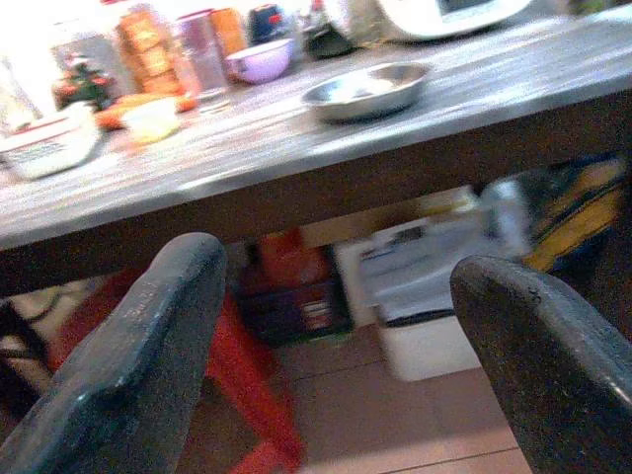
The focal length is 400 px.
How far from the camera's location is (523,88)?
41.1 cm

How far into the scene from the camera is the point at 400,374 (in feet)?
3.21

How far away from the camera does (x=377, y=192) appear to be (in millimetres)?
438

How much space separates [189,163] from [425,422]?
0.76 metres

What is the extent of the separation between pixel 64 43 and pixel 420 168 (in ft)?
3.00

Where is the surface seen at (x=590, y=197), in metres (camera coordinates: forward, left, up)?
(0.817, -0.561, 0.077)

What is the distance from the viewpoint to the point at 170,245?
0.09 m

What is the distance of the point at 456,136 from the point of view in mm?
401

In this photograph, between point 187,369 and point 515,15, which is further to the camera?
point 515,15

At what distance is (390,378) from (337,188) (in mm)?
727

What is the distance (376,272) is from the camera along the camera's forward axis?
0.93 meters

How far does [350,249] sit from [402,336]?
248 millimetres

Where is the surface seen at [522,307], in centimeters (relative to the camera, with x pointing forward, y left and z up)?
(7.6, -3.9, -1.4)

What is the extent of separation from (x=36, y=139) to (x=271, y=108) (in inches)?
13.50

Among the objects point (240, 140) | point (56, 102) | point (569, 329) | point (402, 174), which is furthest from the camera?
point (56, 102)

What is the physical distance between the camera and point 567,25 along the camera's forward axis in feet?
2.02

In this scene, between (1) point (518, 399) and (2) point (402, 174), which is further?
(2) point (402, 174)

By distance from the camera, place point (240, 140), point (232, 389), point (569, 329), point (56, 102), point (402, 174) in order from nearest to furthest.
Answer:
point (569, 329)
point (402, 174)
point (240, 140)
point (232, 389)
point (56, 102)

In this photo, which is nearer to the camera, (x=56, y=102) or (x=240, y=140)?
(x=240, y=140)

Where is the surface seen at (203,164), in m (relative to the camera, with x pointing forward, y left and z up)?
(0.458, 0.133, 0.082)

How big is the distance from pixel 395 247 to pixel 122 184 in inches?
26.38

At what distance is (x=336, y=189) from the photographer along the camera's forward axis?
1.400ft

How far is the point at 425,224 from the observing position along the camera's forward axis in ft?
3.20
